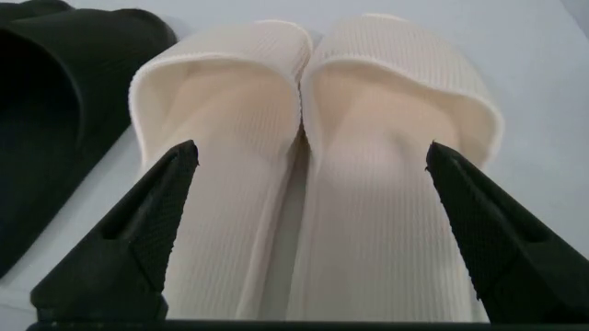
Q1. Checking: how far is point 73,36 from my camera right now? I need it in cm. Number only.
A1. 18.5

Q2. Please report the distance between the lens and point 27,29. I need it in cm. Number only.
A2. 17.1

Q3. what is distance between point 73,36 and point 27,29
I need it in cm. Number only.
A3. 2.1

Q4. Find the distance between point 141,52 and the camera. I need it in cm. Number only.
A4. 22.2

